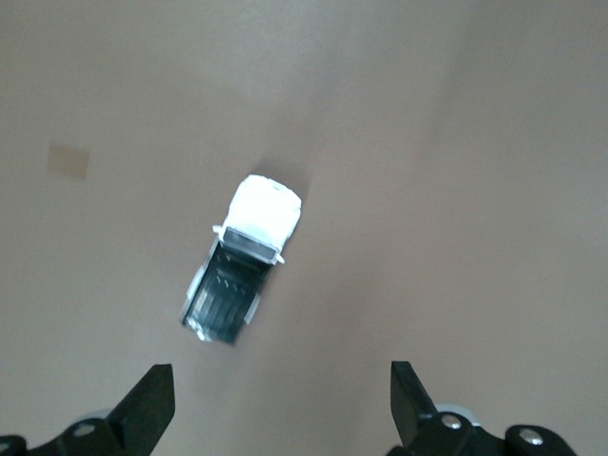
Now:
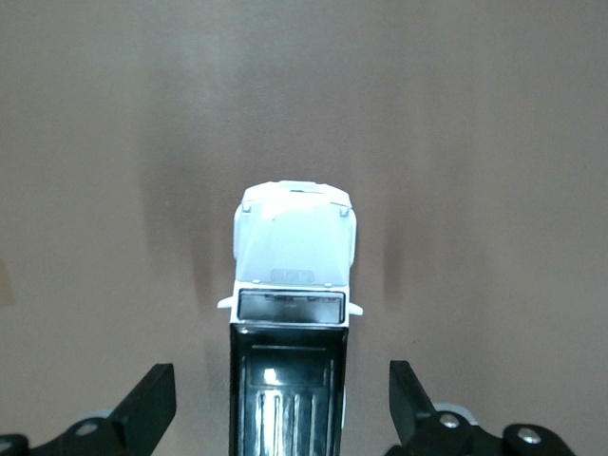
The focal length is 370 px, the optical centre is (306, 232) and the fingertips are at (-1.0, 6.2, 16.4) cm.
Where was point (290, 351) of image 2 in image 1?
[243, 264]
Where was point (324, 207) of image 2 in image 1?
[285, 203]
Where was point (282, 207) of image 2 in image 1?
[265, 194]
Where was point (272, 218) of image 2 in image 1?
[256, 198]
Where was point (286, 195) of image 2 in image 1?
[269, 188]
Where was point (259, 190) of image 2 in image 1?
[257, 179]
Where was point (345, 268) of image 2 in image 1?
[283, 238]
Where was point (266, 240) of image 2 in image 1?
[249, 208]
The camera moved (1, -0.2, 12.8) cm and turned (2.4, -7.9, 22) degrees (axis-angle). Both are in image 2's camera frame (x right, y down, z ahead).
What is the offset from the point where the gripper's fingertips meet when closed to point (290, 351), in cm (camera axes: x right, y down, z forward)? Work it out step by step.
Match in image 1: (243, 264)
Lens distortion: small
Corrected for the turn = (243, 264) rotated by (-2.4, 7.9, -22) degrees = (313, 290)
Parallax in y = 290 - 351 = -61 px
Pixels from centre = 290 - 232 = 58 px
Depth = (focal length * move down - pixels from centre * move ahead) / parallax = (370 * (-0.2) - 58 * 12.8) / (-61) = (-74 - 742.4) / (-61) = -816.4 / (-61) = 13.4 cm
Right of the camera = (x - centre x) * depth / focal length = (290 - 306) * 13.4 / 370 = -0.6 cm
Down from the camera = (y - centre y) * depth / focal length = (351 - 232) * 13.4 / 370 = 4.3 cm
Offset = (right, down, depth) - fingertips = (-0.6, 4.3, 13.4) - (-1.0, 6.2, 16.4) = (0.4, -1.9, -3.0) cm
Would closing now pinch that exact spot? no
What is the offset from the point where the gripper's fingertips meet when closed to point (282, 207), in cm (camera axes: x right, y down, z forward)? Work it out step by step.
Match in image 1: (265, 194)
Lens distortion: small
Corrected for the turn = (265, 194) rotated by (-2.4, 7.9, -22) degrees = (307, 218)
Parallax in x = 307 - 282 = 25 px
Pixels from centre = 307 - 306 = 1 px
Depth = (focal length * move right - pixels from centre * move ahead) / parallax = (370 * 1 - 1 * 12.8) / 25 = (370 - 12.8) / 25 = 357.2 / 25 = 14.3 cm
Right of the camera = (x - centre x) * depth / focal length = (282 - 306) * 14.3 / 370 = -0.9 cm
Down from the camera = (y - centre y) * depth / focal length = (207 - 232) * 14.3 / 370 = -1.0 cm
Offset = (right, down, depth) - fingertips = (-0.9, -1.0, 14.3) - (-1.0, 6.2, 16.4) = (0.1, -7.2, -2.1) cm
Would closing now pinch that exact spot? no
